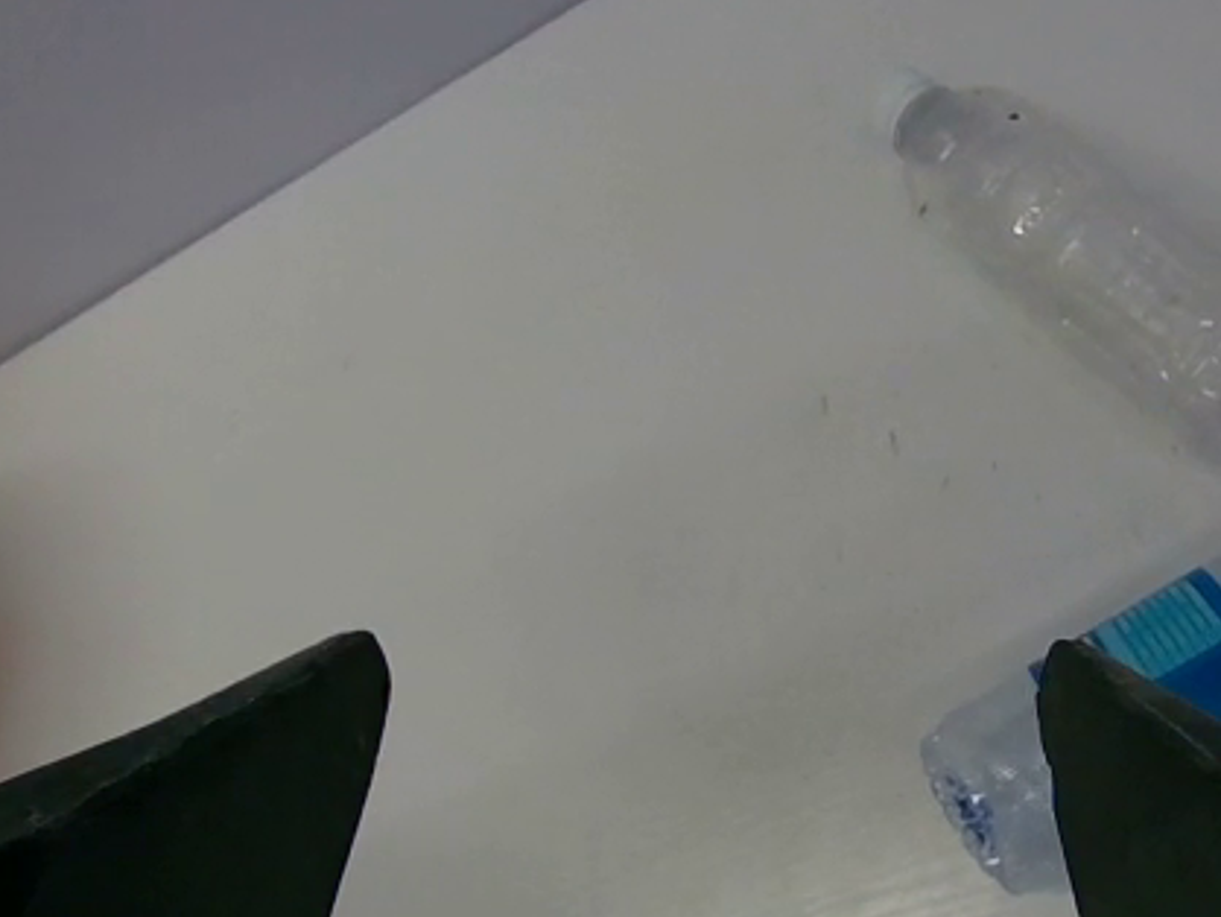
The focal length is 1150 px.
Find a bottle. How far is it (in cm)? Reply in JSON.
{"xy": [1207, 346], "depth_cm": 41.4}
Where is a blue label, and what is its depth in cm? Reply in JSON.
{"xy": [1187, 638], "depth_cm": 33.7}
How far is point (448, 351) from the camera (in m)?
0.57
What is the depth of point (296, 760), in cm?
12.4
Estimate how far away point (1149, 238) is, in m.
0.42
